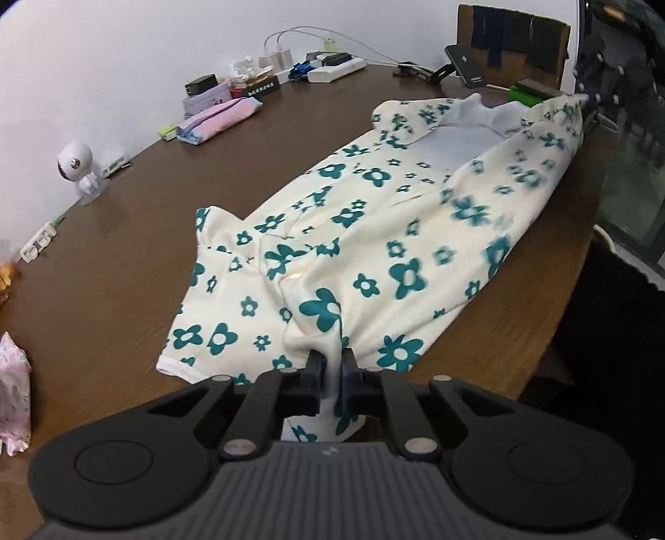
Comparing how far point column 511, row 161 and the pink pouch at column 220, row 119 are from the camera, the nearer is point column 511, row 161.
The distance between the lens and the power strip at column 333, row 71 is 58.5cm.
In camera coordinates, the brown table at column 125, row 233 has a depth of 35.6cm.
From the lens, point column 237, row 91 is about 59.7cm away.
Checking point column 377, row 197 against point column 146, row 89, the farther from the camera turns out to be point column 146, row 89.
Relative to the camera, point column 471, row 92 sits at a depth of 46.6cm.
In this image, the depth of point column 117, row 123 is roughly 51.4cm.
